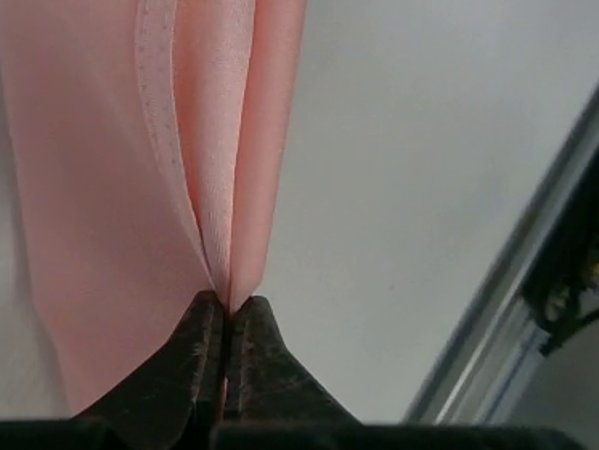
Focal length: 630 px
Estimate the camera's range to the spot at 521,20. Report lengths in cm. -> 33.6
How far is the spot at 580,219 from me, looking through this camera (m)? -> 0.447
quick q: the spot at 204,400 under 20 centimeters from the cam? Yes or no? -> Yes.
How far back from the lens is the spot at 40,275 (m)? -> 0.170
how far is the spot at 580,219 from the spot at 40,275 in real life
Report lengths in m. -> 0.384
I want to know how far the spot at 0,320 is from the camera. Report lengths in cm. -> 17.5
